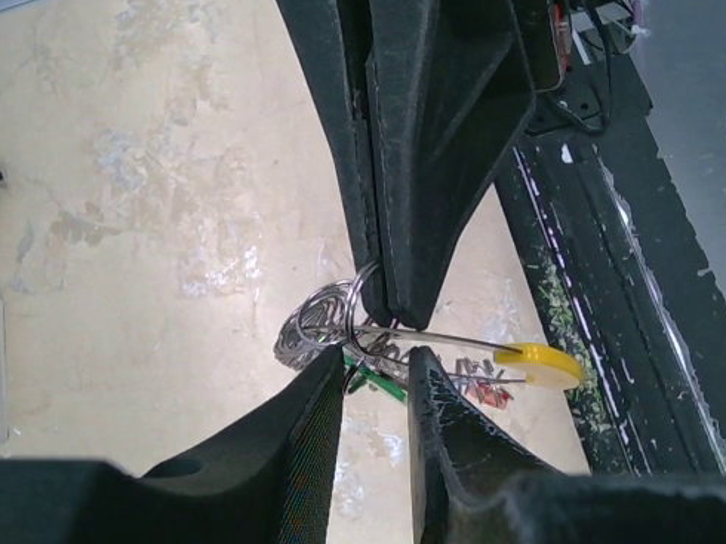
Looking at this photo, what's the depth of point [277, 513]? 7.8 cm
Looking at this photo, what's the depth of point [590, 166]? 48.3 cm
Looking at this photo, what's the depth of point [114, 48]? 62.4 cm
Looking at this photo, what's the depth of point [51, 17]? 65.3 cm
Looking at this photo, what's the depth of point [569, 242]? 47.2 cm
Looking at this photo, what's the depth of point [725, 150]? 46.0 cm
